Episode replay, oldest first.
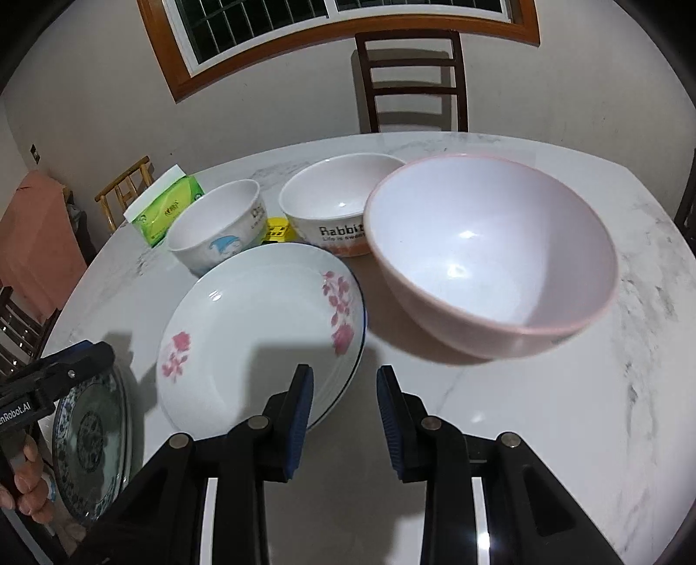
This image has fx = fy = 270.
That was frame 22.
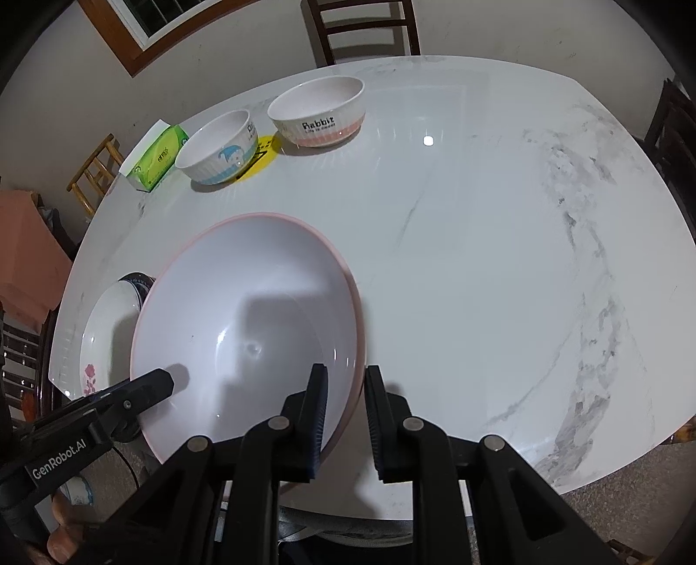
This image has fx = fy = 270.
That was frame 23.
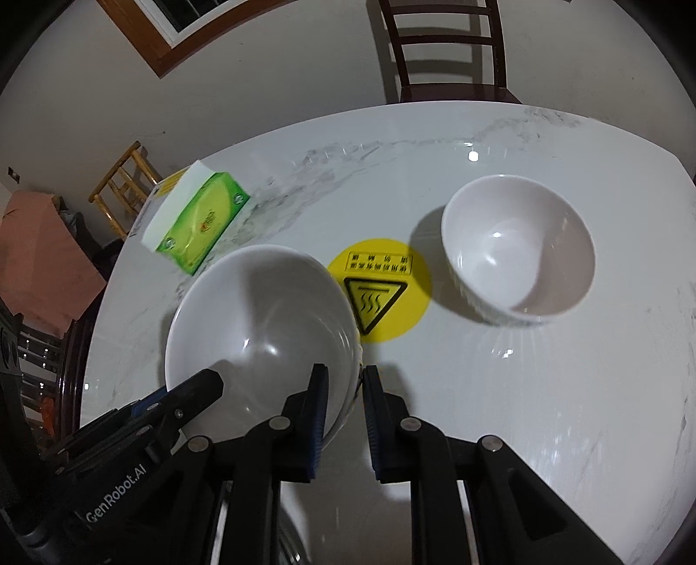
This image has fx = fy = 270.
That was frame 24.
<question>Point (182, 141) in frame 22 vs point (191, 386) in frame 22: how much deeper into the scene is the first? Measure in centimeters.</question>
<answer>79.1cm</answer>
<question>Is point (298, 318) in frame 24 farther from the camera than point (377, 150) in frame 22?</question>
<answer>No</answer>
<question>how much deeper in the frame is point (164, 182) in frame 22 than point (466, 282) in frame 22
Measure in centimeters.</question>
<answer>15.9cm</answer>
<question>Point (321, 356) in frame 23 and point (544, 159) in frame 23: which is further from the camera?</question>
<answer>Point (544, 159) in frame 23</answer>
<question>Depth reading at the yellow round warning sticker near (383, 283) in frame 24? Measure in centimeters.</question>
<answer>22.4cm</answer>
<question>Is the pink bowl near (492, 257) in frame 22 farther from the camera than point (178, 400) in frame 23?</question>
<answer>Yes</answer>
